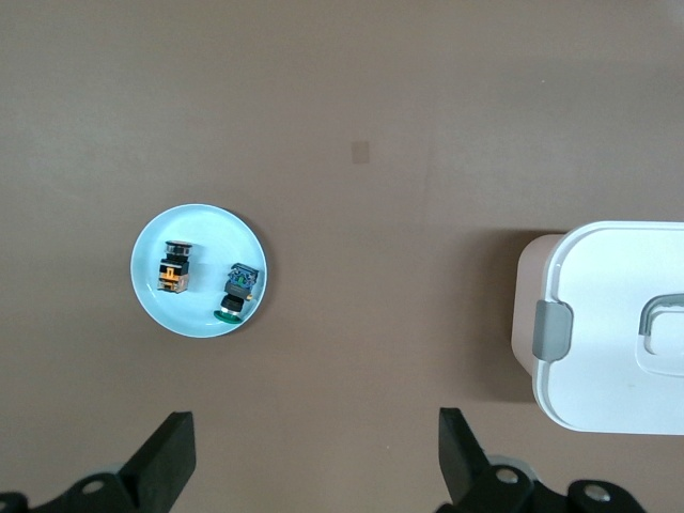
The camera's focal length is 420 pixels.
**Quick one: depth of point (651, 226) (mm)? Leave out the unit.**
426

**distance point (262, 182) and point (610, 359)
(Unit: mm) Leave out the unit.**
471

**How far is point (262, 182) from where the picture was taken (mm)? Leave out the unit.**
567

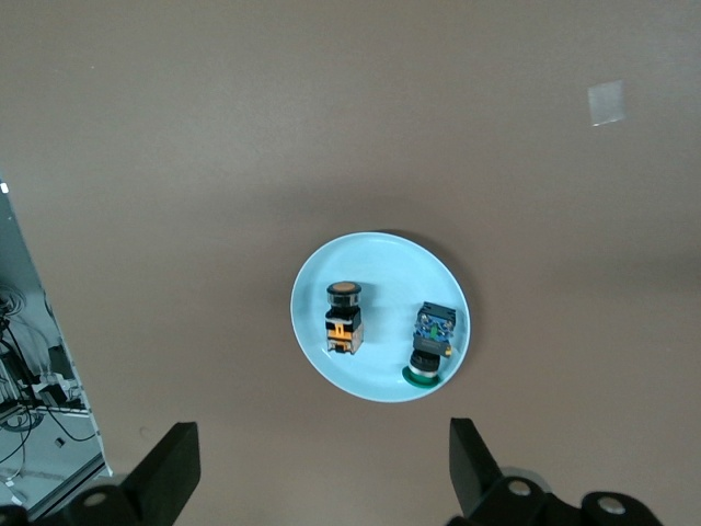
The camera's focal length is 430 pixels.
**Quick one: depth of point (141, 374) (mm)? Leave out the unit.**
576

**distance point (406, 69) and point (141, 374)
(Unit: mm) Leave out the unit.**
507

**How far is point (589, 24) from where the picture was taken (mm)? Leave out the unit.**
318

